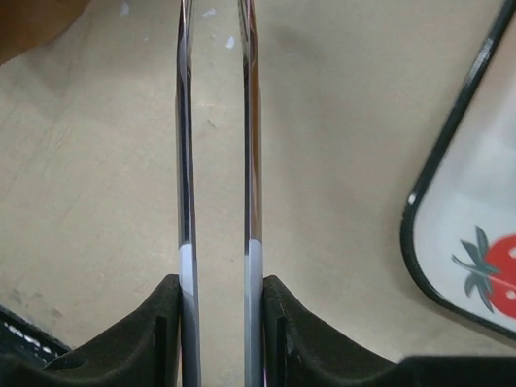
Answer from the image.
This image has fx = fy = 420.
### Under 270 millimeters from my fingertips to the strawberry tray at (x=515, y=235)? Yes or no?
Yes.

